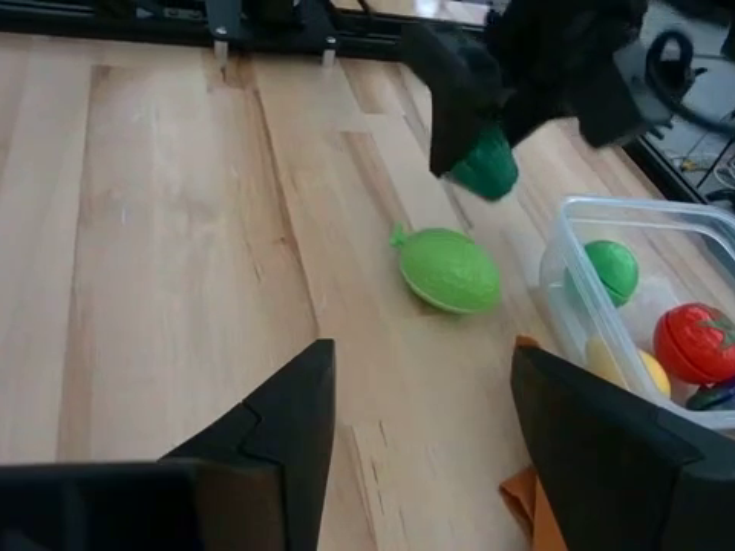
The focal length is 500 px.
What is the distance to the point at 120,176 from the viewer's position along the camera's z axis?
1.164 feet

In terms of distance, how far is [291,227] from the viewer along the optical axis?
0.360 meters

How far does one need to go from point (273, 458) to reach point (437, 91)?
0.232 m

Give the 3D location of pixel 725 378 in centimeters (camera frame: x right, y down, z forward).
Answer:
(23.3, 6.7, 31.8)

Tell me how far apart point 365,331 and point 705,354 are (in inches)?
8.61

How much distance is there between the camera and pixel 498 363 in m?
0.324

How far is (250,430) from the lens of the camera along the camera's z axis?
66 millimetres

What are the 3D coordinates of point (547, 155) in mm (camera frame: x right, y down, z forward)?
(182, -122, 502)

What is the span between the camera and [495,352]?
329 mm

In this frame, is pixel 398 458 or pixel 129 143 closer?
pixel 398 458

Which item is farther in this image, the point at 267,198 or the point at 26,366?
the point at 267,198

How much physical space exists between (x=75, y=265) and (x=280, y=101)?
0.240 meters

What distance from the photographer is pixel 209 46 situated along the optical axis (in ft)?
1.604

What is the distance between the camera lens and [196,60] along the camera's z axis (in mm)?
469

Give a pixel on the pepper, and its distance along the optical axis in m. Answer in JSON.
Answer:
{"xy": [484, 161], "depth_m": 0.333}

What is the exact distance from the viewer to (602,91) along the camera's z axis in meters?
0.262

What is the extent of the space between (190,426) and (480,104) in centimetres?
22.2

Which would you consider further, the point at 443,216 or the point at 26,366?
the point at 443,216

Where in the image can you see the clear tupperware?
(683,299)
